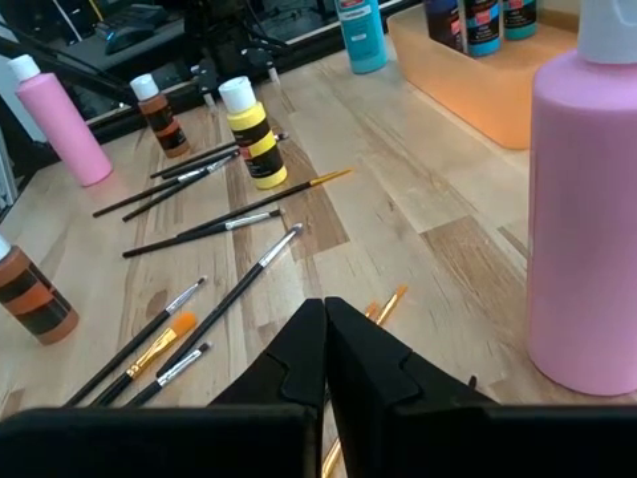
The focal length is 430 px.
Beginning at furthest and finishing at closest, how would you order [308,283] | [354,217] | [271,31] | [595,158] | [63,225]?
[271,31], [63,225], [354,217], [308,283], [595,158]

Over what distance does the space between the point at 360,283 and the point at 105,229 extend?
0.992 ft

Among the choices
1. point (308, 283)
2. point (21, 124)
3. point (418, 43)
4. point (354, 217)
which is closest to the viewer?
point (308, 283)

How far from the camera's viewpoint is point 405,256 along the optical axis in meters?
0.290

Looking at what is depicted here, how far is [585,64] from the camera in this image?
5.05 inches

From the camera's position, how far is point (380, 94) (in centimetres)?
50.6

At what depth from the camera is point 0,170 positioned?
0.595m

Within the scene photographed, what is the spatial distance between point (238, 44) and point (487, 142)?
0.446 meters

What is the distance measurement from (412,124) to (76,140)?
0.404 meters

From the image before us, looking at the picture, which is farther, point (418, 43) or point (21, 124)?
point (21, 124)

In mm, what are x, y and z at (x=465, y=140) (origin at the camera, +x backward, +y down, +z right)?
(-380, -85, 126)

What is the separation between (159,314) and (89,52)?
1002 mm

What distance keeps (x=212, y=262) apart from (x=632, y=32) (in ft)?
0.957

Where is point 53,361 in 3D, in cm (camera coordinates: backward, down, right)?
(-30.3, 9.1, -19.6)

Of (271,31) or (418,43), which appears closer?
(418,43)

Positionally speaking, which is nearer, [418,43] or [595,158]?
[595,158]

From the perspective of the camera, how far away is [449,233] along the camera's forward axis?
29.7cm

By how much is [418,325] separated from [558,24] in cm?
43.6

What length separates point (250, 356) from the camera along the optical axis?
260 mm

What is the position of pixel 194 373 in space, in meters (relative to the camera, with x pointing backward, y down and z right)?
(-0.261, 0.083, -0.077)

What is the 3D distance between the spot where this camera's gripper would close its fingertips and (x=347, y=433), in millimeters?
34

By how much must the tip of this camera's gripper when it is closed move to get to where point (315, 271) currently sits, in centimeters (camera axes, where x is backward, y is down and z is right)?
(-19.4, 0.4, -0.6)

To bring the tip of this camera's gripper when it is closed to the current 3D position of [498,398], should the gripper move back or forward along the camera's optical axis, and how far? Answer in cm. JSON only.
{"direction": "forward", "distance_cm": 9.4}

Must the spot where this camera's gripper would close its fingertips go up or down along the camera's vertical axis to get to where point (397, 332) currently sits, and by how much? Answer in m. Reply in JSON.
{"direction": "down", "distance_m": 0.034}

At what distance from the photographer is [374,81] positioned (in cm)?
53.9

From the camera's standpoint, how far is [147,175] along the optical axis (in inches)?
20.30

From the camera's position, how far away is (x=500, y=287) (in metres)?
0.251
